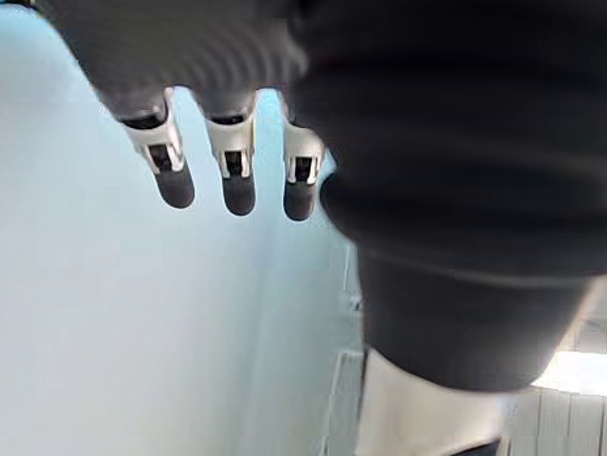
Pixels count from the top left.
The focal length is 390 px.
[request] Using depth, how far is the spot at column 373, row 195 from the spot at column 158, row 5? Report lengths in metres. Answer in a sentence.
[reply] From the spot at column 373, row 195 to the spot at column 158, row 5 it is 0.048 m.
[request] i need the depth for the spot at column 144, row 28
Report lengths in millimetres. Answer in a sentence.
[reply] The distance from the camera to the spot at column 144, row 28 is 74 mm.
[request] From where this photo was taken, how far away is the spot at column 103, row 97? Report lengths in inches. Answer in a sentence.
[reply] The spot at column 103, row 97 appears at a camera distance of 4.1 in.
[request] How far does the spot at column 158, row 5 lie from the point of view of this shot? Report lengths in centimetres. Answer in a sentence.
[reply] The spot at column 158, row 5 sits 7.0 cm from the camera.
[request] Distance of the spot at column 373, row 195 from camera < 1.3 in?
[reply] No.
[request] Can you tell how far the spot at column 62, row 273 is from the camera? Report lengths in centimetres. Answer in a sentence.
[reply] From the viewpoint of this photo, the spot at column 62, row 273 is 135.2 cm away.
